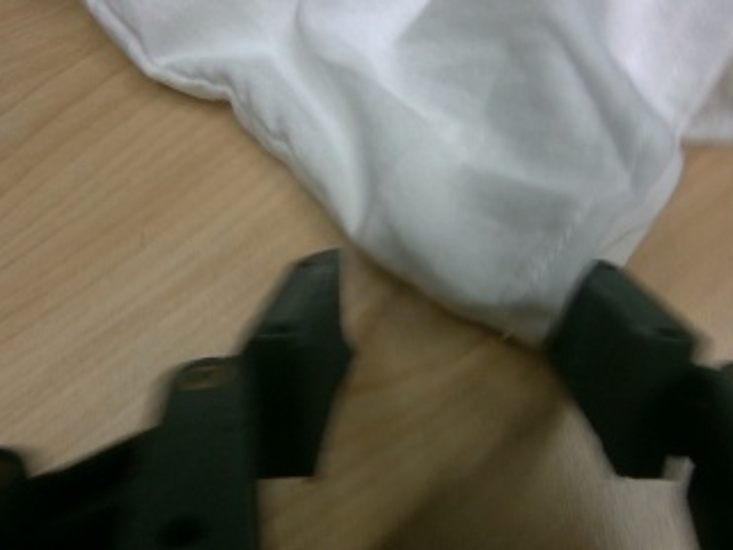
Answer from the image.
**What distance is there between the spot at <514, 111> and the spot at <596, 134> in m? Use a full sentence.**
The Euclidean distance from the spot at <514, 111> to the spot at <596, 134> measures 0.019 metres.

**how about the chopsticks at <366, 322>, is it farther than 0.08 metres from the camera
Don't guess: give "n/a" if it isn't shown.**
n/a

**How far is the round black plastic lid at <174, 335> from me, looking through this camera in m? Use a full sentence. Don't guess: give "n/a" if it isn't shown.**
n/a

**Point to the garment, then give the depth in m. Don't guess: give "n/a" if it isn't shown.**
<493, 195>, 0.100 metres

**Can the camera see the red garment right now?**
No

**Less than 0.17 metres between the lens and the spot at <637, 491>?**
Yes

